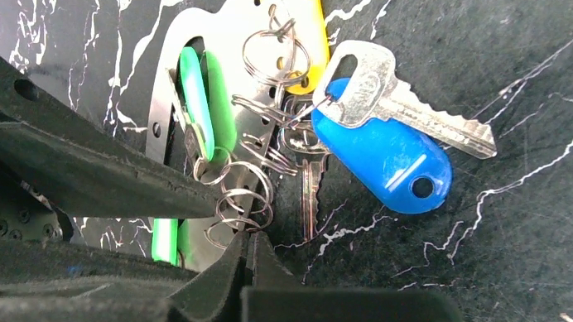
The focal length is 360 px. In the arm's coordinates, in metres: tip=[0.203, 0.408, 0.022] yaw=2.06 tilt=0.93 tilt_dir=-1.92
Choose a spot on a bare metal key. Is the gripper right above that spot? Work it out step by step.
Bare metal key: pixel (378, 97)
Where the gripper would land: (250, 238)
Error right in the picture ≈ 0.051 m
Error up in the picture ≈ 0.056 m
Picture right, in the arm's axes = (cos(yaw), sin(yaw)) = (cos(2.06), sin(2.06)) = (-0.470, 0.883)
Picture up, in the arm's axes = (-sin(yaw), cos(yaw)) = (-0.883, -0.470)
Move = error right · picture right + error up · picture up = 0.051 · (-0.470, 0.883) + 0.056 · (-0.883, -0.470) = (-0.073, 0.019) m
Target = tip + move = (0.203, 0.408) + (-0.073, 0.019) = (0.130, 0.427) m
Distance to move = √((-0.073)² + 0.019²) = 0.075 m
Lined up (within 0.02 m)? 0.075 ≥ 0.02, so no
